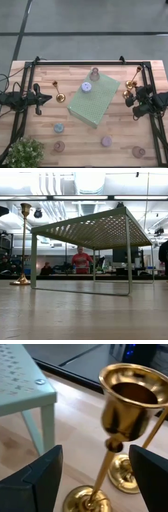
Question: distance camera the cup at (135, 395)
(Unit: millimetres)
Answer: The cup at (135, 395) sits about 76mm away.

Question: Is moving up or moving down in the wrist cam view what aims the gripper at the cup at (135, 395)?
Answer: I'd say up.

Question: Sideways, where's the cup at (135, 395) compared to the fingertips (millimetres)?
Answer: 15mm to the right, roughly.

